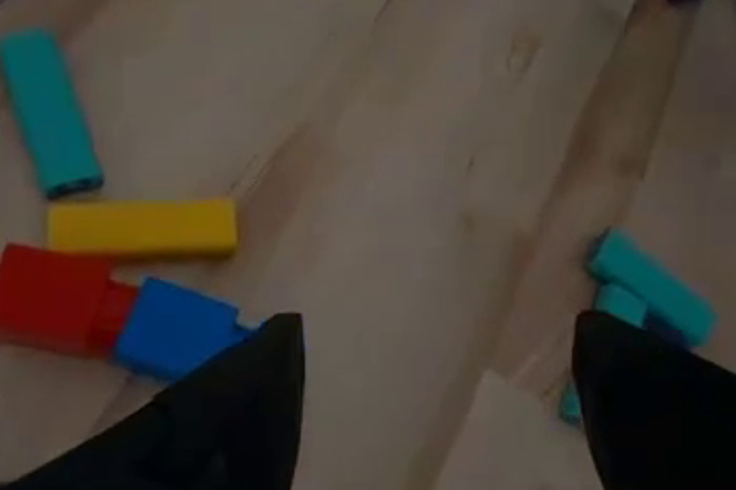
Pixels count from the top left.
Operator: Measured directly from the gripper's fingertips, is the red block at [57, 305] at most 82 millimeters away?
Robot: No
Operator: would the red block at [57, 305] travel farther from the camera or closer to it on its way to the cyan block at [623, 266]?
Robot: Farther
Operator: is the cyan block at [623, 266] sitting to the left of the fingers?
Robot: No
